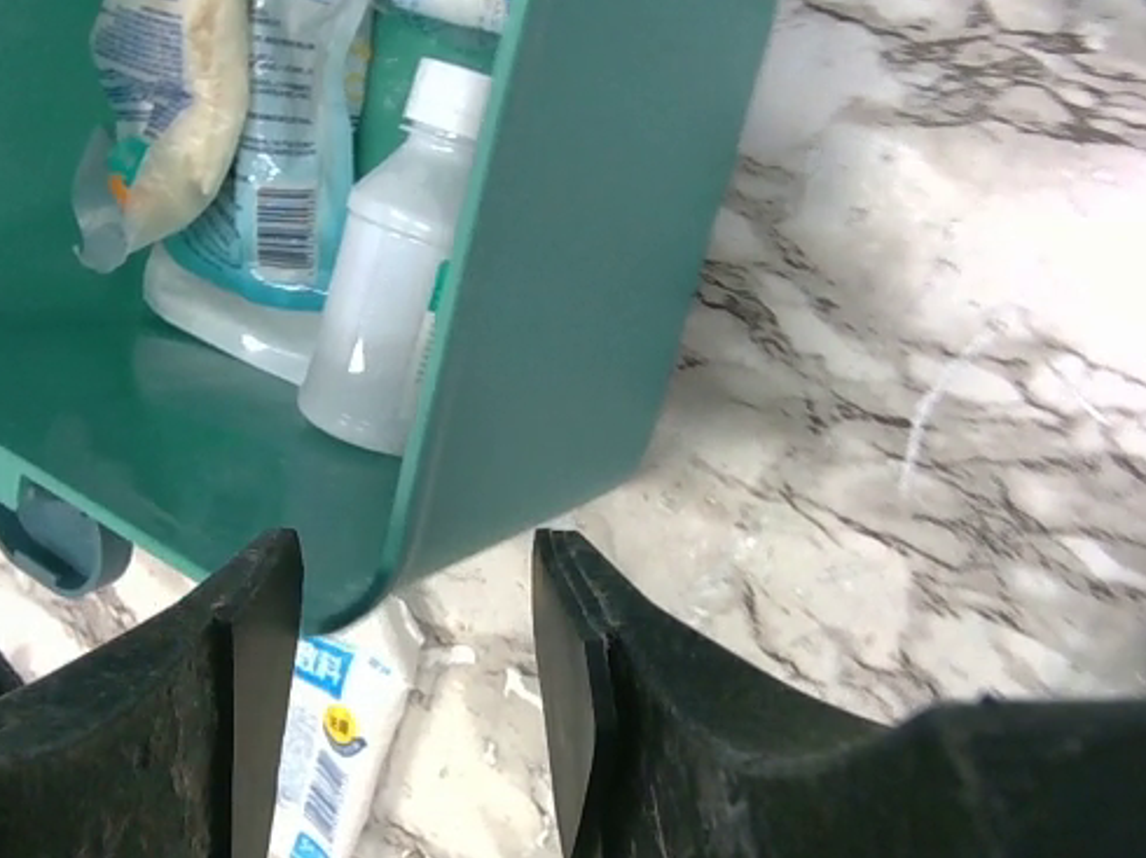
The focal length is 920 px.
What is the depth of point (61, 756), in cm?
6.1
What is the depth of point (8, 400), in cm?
21.9
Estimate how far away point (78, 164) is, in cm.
29.4
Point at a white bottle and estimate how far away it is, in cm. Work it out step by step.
Location: (356, 393)
Opposite edges: (347, 441), (443, 65)
Size in pixels = √((443 - 347)² + (441 - 65)²) = 388 px
True size ≈ 9.8 cm
Distance = focal length · true size / size in pixels = 920 · 9.8 / 388 = 23.2 cm
